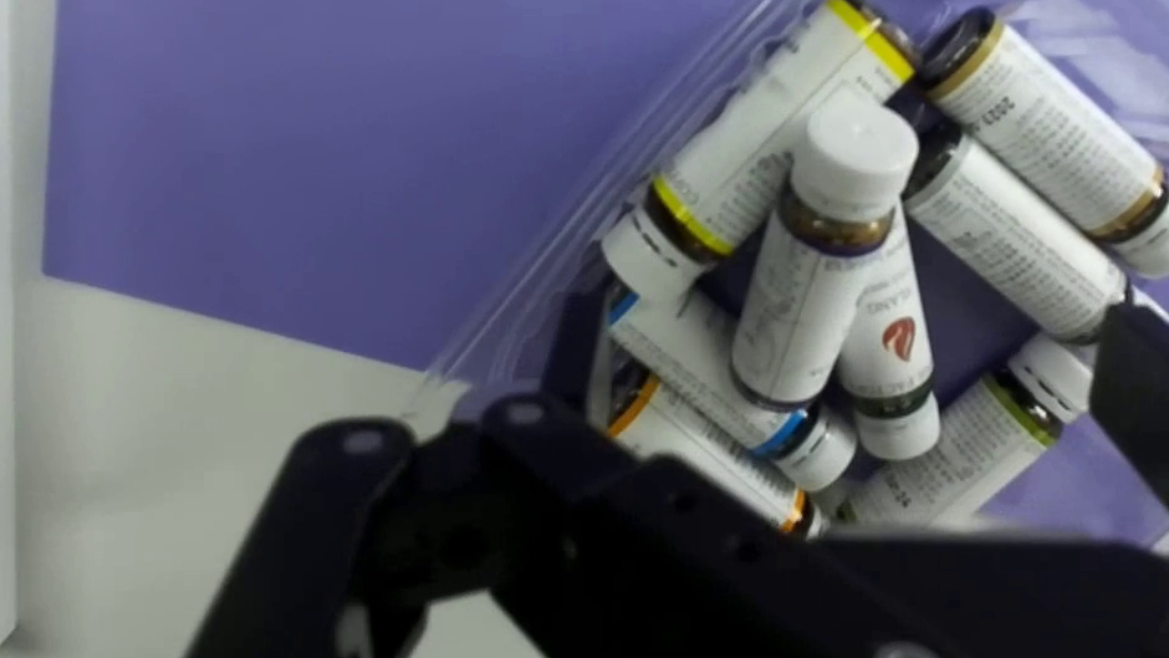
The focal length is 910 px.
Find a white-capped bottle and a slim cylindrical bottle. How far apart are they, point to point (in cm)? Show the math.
White-capped bottle: pixel (678, 233), depth: about 19.5 cm
Slim cylindrical bottle: pixel (988, 77), depth: about 20.5 cm
Offset in the image plane: about 7.8 cm
Depth offset = 20.5 - 19.5 = 1.0 cm
Distance = sqrt(offset in the image plane^2 + depth offset^2) = sqrt(7.8^2 + 1.0^2) = 7.9 cm
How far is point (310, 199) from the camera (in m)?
0.246
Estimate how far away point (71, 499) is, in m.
0.277
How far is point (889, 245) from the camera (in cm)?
20.5
